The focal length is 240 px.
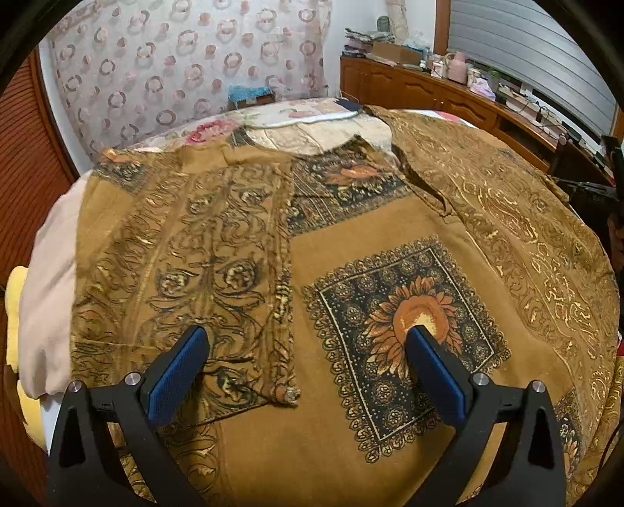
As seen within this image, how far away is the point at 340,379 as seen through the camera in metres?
0.100

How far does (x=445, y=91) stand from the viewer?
3.010 feet

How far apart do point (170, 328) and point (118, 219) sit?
0.092 metres

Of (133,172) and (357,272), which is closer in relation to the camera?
(357,272)

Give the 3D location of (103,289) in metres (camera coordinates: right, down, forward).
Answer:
(-0.111, 0.015, 0.096)

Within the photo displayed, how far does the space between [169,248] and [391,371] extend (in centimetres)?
14.9

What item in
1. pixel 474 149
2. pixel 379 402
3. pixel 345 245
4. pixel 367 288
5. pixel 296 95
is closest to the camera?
pixel 379 402

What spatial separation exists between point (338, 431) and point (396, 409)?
0.028 metres

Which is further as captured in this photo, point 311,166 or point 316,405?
point 311,166

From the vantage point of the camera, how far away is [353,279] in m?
0.132

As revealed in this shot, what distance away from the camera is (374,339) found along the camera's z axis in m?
0.111

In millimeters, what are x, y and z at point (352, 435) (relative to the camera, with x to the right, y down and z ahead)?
(20, 76, 84)

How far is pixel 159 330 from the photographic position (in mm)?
110

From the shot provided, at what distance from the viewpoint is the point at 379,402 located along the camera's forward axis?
0.092 m

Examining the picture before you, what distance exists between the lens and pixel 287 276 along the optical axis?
0.135 metres

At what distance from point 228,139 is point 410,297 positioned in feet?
0.819

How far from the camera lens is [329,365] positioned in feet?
0.343
